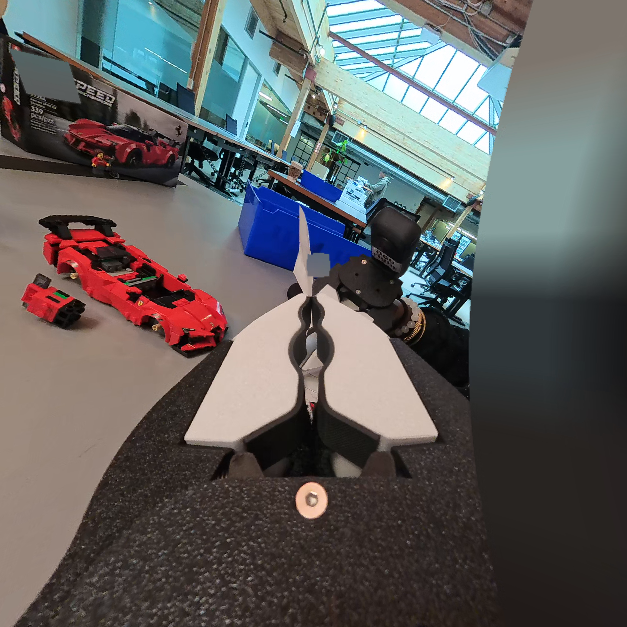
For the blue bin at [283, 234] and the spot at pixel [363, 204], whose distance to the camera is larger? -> The spot at pixel [363, 204]
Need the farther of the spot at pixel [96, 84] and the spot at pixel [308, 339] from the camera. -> The spot at pixel [96, 84]
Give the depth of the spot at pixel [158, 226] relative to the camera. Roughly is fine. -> 42 cm
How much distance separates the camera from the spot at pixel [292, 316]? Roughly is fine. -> 11 cm
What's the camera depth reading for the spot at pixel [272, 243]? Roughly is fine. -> 49 cm
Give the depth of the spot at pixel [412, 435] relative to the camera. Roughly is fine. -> 6 cm
